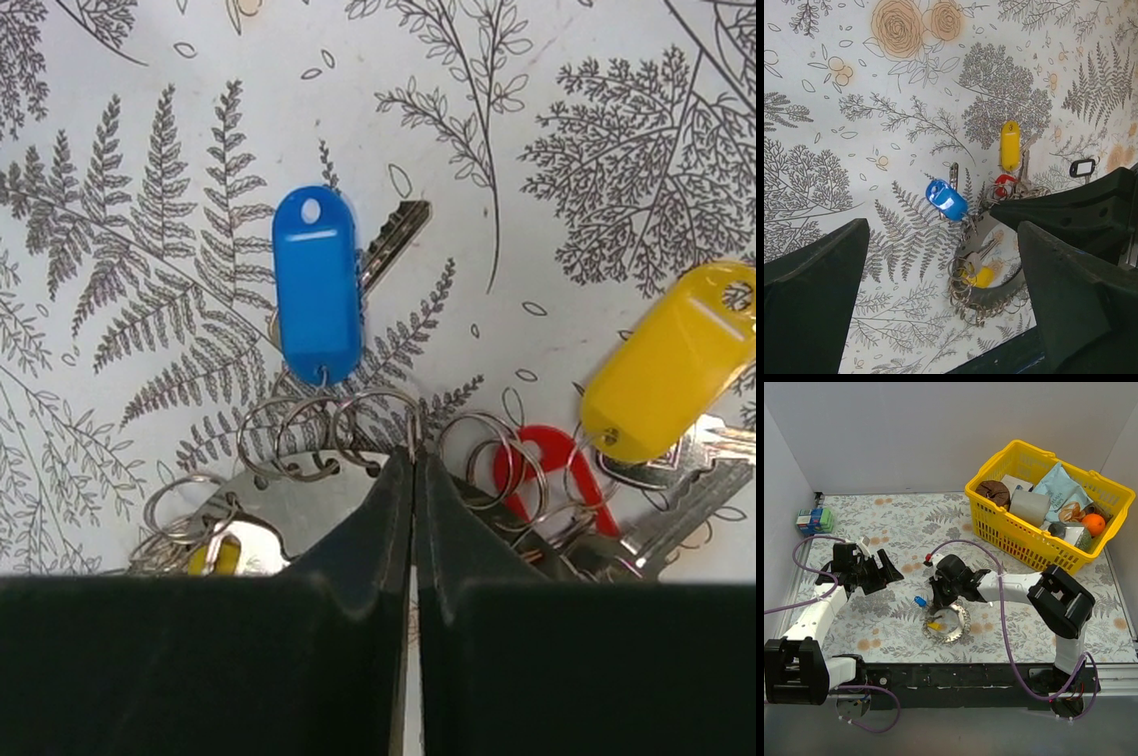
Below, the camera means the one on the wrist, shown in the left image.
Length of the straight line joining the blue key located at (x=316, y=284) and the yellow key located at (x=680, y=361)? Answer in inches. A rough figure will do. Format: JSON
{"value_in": 3}

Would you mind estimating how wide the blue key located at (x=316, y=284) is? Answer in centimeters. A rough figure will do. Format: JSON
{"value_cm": 2}

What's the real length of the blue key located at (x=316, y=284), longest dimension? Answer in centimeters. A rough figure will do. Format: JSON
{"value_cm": 5}

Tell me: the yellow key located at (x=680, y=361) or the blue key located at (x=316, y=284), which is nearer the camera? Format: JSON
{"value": "yellow key"}

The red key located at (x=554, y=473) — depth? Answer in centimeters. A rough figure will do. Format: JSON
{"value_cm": 15}

